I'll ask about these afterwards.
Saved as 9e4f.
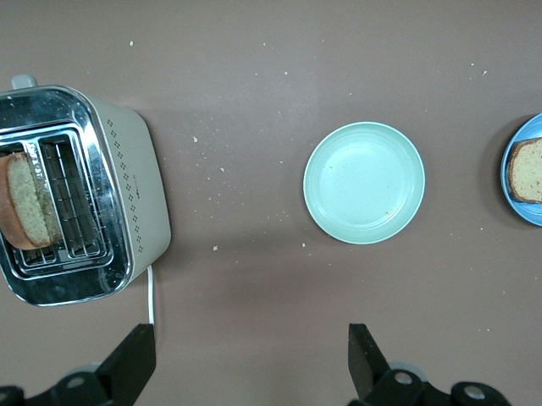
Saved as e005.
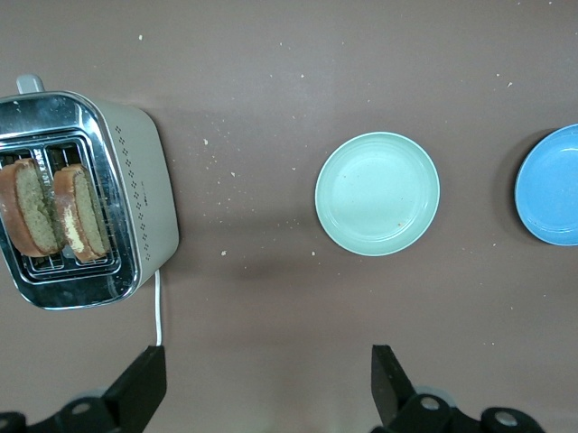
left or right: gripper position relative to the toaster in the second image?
right
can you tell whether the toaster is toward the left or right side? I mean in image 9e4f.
left
